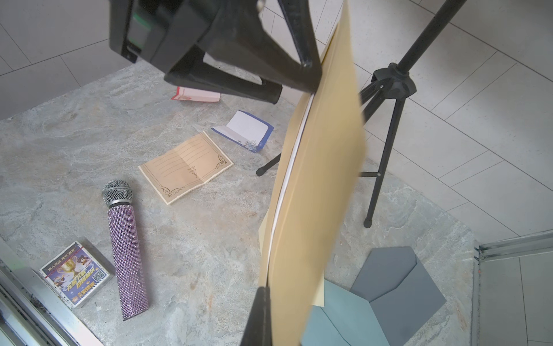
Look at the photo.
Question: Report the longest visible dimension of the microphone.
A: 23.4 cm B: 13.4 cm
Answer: A

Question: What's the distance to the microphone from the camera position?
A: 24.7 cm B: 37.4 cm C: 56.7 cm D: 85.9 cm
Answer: B

